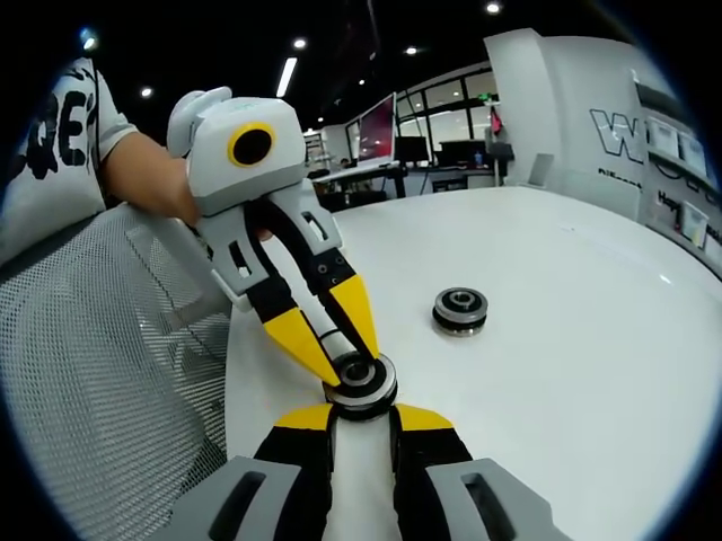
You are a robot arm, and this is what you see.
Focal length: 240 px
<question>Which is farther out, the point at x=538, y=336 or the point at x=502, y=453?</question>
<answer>point at x=538, y=336</answer>
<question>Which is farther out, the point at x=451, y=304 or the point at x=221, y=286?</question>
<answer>point at x=451, y=304</answer>
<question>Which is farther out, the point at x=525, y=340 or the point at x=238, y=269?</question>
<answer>point at x=525, y=340</answer>
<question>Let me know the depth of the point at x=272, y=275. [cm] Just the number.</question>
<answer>12</answer>
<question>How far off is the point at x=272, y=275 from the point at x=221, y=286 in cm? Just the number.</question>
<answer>3</answer>
